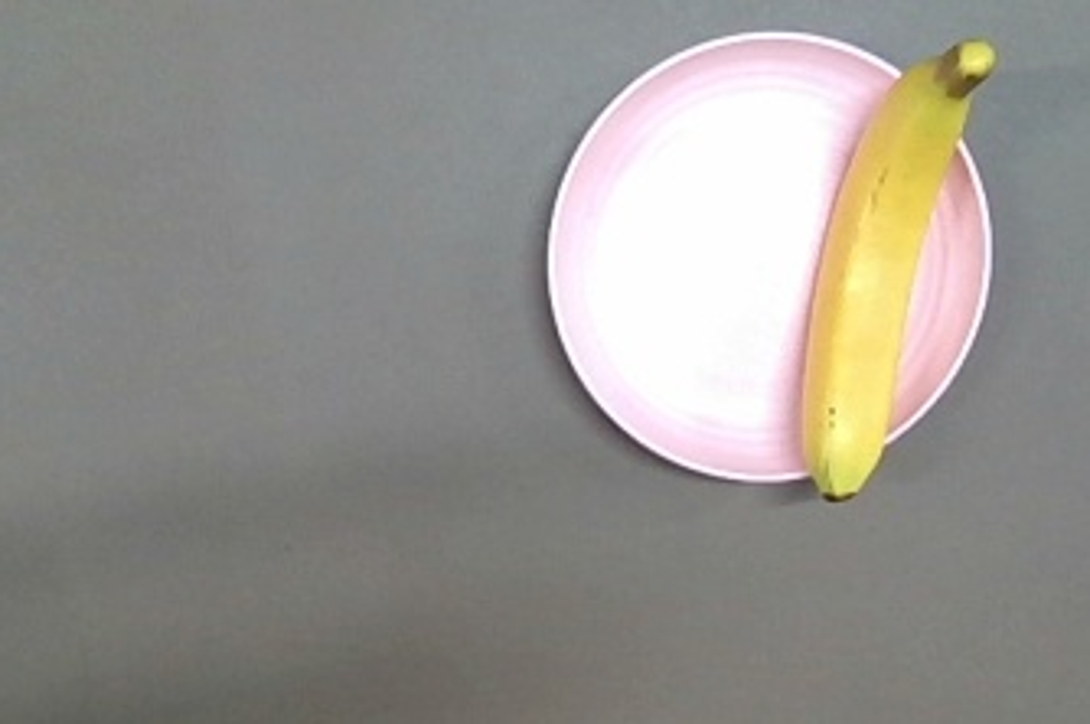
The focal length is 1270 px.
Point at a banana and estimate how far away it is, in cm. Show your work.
Position in the image: (918, 125)
Endpoints: (814, 482), (936, 56)
Span in the image = sqrt((936 - 814)^2 + (482 - 56)^2) = 443 px
Physical span: about 18.1 cm
Distance from the camera = focal length * physical span / span in the image = 1270 * 18.1 / 443 = 51.9 cm
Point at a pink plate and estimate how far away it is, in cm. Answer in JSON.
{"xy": [700, 184], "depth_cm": 56.7}
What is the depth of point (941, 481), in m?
0.596
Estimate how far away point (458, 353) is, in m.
0.587
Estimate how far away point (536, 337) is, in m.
0.585
